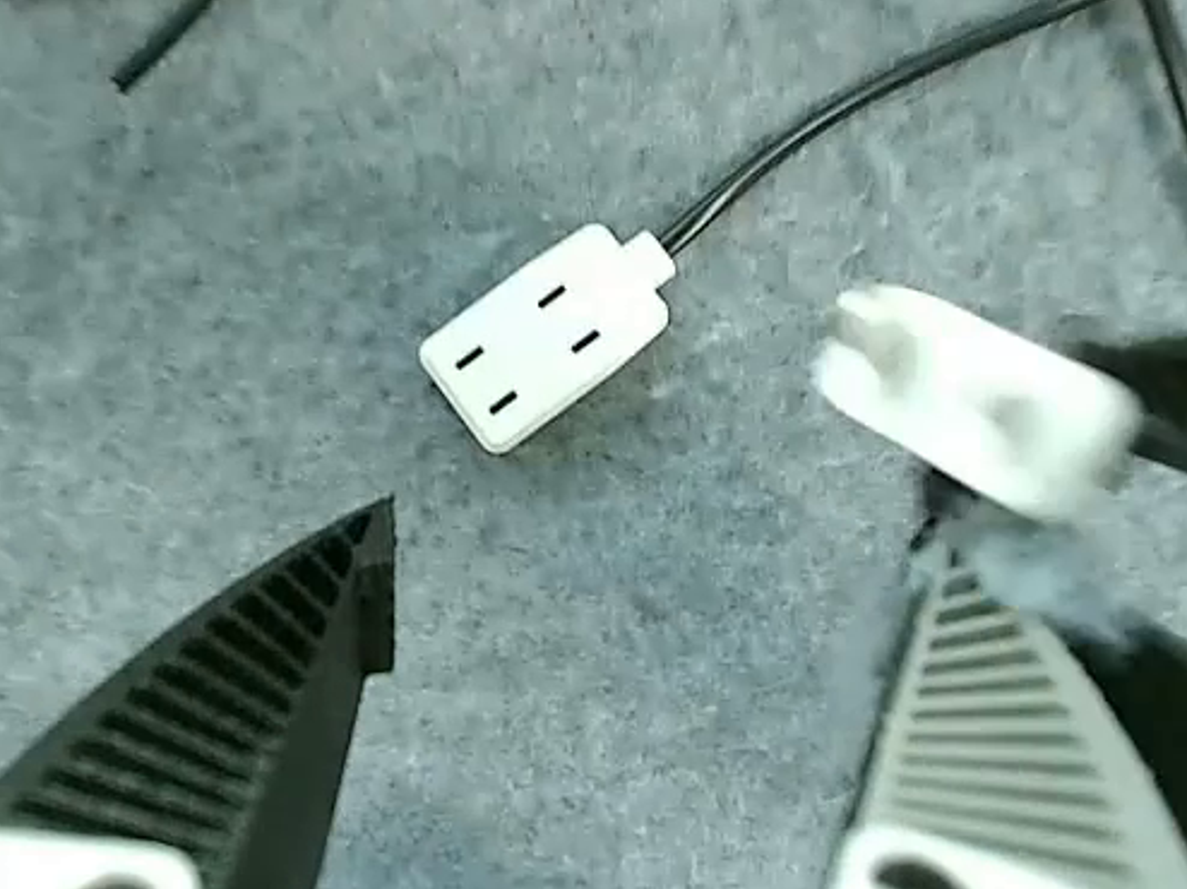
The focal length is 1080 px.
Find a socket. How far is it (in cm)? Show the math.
Position in the image: (544, 335)
Endpoints: (453, 406), (664, 247)
Span in the image = √((664 - 453)² + (406 - 247)²) = 264 px
True span ≈ 5.7 cm
Distance from the camera = focal length × true span / span in the image = 1080 × 5.7 / 264 = 23.3 cm
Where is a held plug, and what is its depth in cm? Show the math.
Position in the image: (971, 402)
Endpoints: (832, 329), (1116, 471)
Span in the image = √((1116 - 832)² + (471 - 329)²) = 318 px
True span ≈ 2.9 cm
Distance from the camera = focal length × true span / span in the image = 1080 × 2.9 / 318 = 9.8 cm
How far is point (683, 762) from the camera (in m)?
0.249
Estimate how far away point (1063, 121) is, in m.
0.232
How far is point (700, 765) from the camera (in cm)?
24.9
